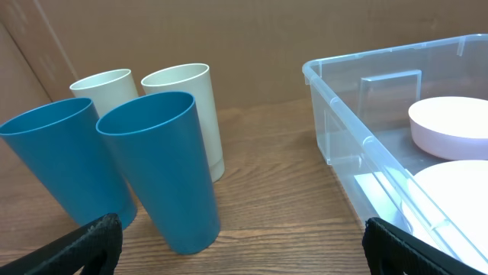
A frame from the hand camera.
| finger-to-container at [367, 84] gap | 36.7 centimeters |
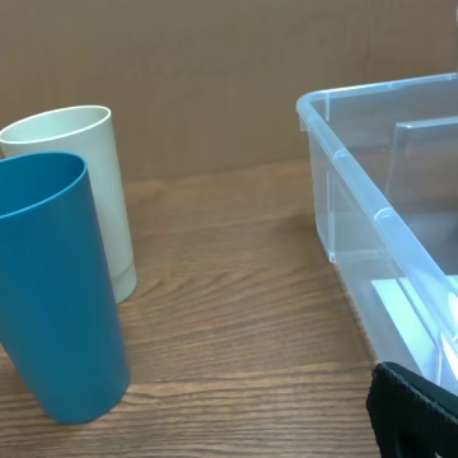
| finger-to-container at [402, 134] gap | 38.2 centimeters |
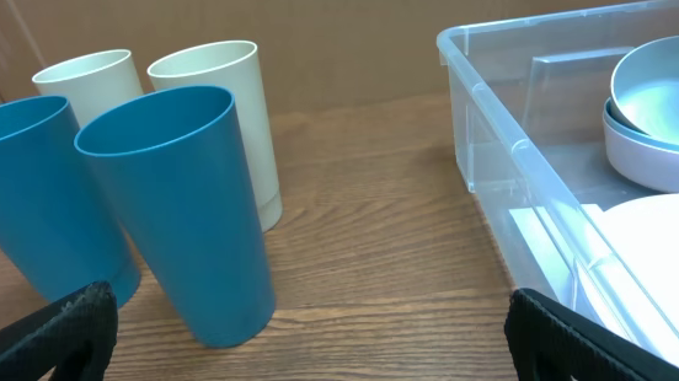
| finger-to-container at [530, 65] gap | 37.8 centimeters |
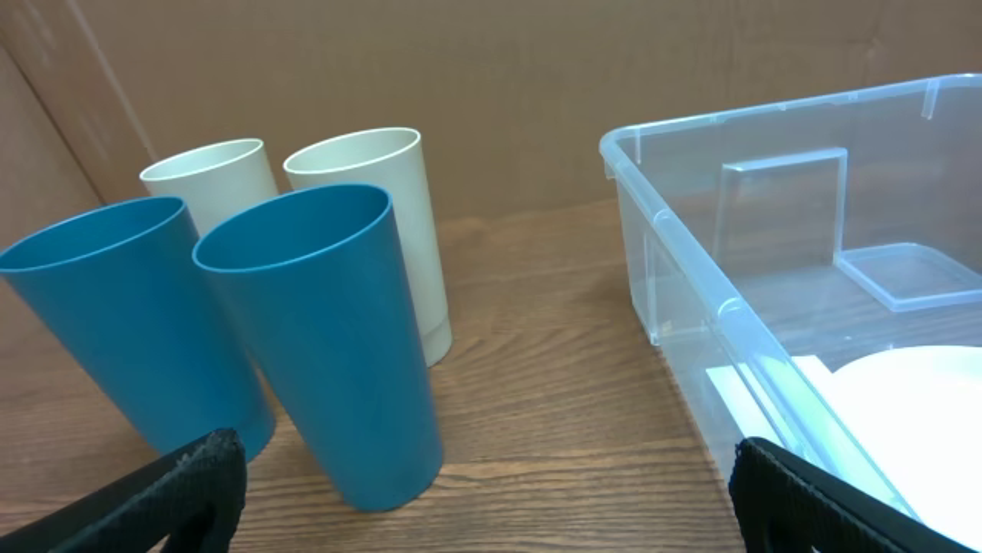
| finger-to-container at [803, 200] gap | 40.5 centimeters |
